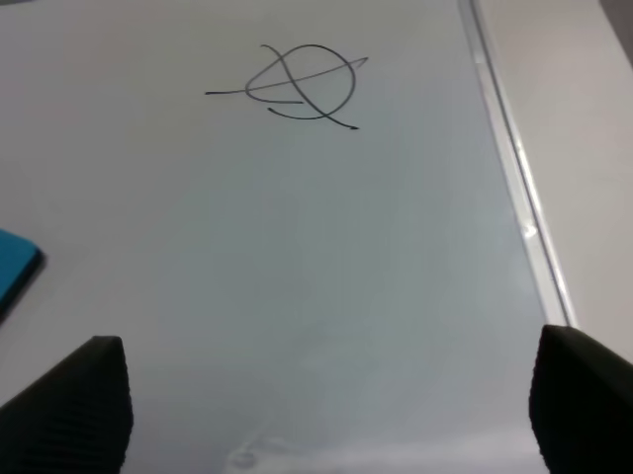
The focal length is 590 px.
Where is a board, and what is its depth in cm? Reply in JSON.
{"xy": [346, 296], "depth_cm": 40.6}
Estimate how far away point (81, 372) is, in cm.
10.2
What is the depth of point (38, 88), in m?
0.57
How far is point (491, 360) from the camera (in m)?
0.37
